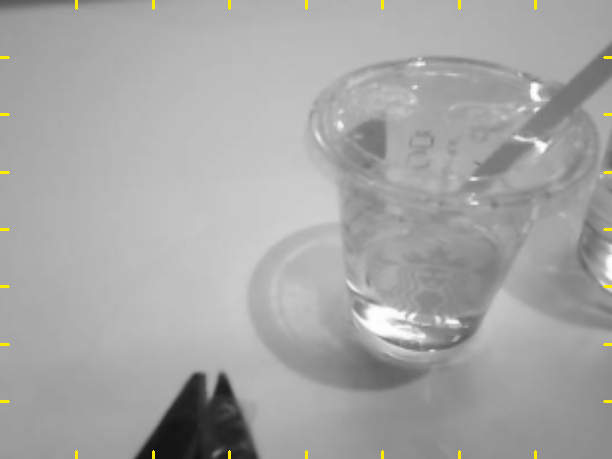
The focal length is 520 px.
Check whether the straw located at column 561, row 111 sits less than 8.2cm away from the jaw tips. nope
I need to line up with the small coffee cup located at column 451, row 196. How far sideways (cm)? 6.7cm right
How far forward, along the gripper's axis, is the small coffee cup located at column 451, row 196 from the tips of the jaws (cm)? 7.3cm
